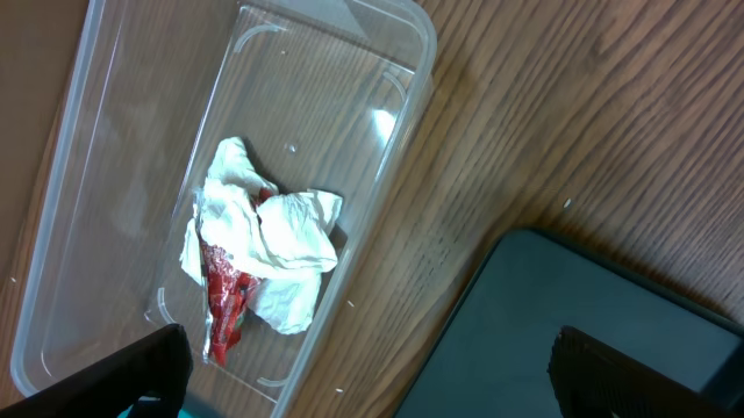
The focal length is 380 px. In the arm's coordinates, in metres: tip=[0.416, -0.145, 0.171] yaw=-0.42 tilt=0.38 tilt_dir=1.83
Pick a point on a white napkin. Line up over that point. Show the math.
White napkin: at (285, 251)
Spot straight below the gripper: (432, 225)
Error right in the picture ≈ -0.097 m
Error up in the picture ≈ -0.017 m
Picture right, in the arm's axes = (cos(yaw), sin(yaw)) = (cos(-0.42), sin(-0.42)) = (0.913, -0.408)
Picture up, in the arm's axes = (-sin(yaw), cos(yaw)) = (0.408, 0.913)
Move = error right × picture right + error up × picture up = -0.097 × (0.913, -0.408) + (-0.017) × (0.408, 0.913) = (-0.095, 0.024) m
Goal = tip + move = (0.416, -0.145) + (-0.095, 0.024) = (0.321, -0.121) m
Length of the move = √((-0.095)² + 0.024²) = 0.098 m
Lined up to begin with (within 0.02 m)? 0.098 ≥ 0.02, so no
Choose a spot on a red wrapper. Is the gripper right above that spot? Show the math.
Red wrapper: at (223, 304)
Spot straight below the gripper: (432, 225)
Error right in the picture ≈ -0.150 m
Error up in the picture ≈ -0.062 m
Picture right, in the arm's axes = (cos(yaw), sin(yaw)) = (cos(-0.42), sin(-0.42)) = (0.913, -0.408)
Picture up, in the arm's axes = (-sin(yaw), cos(yaw)) = (0.408, 0.913)
Move = error right × picture right + error up × picture up = -0.150 × (0.913, -0.408) + (-0.062) × (0.408, 0.913) = (-0.162, 0.005) m
Goal = tip + move = (0.416, -0.145) + (-0.162, 0.005) = (0.254, -0.140) m
Length of the move = √((-0.162)² + 0.005²) = 0.162 m
Lined up (within 0.02 m)? 0.162 ≥ 0.02, so no
